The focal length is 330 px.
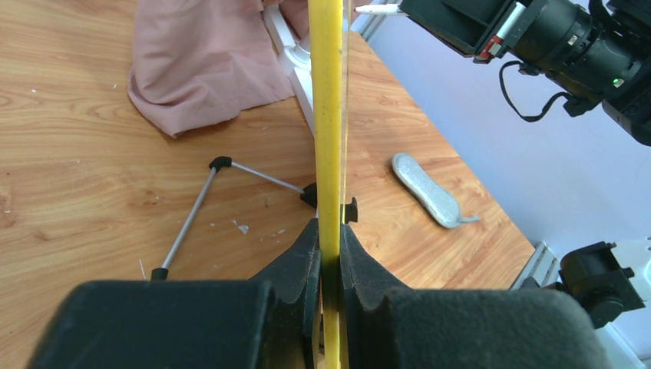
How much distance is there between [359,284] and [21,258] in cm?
23.9

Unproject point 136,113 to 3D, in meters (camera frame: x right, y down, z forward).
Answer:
(-0.191, -0.073, 0.321)

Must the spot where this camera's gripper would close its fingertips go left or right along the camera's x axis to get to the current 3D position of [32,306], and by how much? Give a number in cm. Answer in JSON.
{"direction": "left", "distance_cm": 17.8}

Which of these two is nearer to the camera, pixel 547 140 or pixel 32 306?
pixel 32 306

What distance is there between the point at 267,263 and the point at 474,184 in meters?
0.579

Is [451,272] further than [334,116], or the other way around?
[451,272]

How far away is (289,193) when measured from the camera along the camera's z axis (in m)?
0.377

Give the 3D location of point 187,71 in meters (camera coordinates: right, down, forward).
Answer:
(-0.157, -0.127, 0.358)

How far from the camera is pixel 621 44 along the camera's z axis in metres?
0.282

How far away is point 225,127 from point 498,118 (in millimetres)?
658

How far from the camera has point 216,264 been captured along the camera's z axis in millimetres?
276

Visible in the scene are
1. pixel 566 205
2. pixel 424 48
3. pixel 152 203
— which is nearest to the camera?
pixel 152 203

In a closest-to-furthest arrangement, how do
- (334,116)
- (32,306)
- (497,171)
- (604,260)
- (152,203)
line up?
(334,116) < (32,306) < (152,203) < (604,260) < (497,171)

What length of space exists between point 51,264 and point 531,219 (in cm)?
84.5

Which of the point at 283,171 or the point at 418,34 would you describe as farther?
the point at 418,34

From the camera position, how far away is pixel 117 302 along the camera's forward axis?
0.032m

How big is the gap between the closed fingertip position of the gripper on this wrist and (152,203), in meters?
0.197

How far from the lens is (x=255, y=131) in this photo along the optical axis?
0.408 m

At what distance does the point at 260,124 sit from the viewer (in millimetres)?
423

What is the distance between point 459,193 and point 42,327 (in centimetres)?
63.1

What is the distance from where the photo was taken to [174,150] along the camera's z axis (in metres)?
0.322

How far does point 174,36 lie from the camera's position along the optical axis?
12.96 inches

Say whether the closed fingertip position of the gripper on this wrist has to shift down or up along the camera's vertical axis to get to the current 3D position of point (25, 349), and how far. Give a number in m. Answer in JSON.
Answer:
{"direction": "down", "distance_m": 0.071}

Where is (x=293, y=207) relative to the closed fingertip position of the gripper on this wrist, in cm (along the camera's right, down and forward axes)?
(-4.1, 0.4, 21.9)

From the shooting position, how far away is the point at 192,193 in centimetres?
30.5

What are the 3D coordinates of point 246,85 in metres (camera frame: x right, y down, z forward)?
(-0.109, -0.131, 0.425)

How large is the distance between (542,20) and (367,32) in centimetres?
75.3
